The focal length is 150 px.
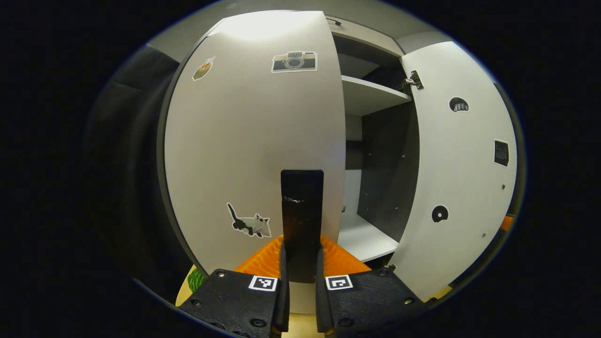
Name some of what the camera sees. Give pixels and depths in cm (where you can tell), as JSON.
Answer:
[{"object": "dark side wall", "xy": [387, 178], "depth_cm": 39.4}, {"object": "pale shelf", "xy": [371, 96], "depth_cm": 29.7}, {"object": "small sticker", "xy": [203, 69]}, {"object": "pale floor panel", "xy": [363, 240], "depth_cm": 37.5}, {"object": "cat sticker", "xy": [250, 223], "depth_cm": 16.6}]

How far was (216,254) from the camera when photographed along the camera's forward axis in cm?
18.3

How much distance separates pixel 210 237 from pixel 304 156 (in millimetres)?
196

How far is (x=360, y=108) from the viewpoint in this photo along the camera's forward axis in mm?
410

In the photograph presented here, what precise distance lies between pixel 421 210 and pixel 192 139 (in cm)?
45.2

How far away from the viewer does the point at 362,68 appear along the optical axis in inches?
14.25

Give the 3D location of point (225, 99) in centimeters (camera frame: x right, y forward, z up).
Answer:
(-8.7, 14.0, 9.5)

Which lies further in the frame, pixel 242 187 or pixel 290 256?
pixel 242 187

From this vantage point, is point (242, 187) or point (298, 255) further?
point (242, 187)

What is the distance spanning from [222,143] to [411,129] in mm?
393

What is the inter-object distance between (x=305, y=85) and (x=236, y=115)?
83 mm

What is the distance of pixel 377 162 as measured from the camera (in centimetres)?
44.0

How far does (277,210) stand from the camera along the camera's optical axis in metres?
0.159

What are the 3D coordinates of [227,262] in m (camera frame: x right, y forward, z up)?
(-0.125, 0.187, -0.176)

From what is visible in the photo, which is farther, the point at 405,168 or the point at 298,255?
the point at 405,168

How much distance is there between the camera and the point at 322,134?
14.1 centimetres

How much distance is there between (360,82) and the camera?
0.243 metres

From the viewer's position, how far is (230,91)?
0.452 ft
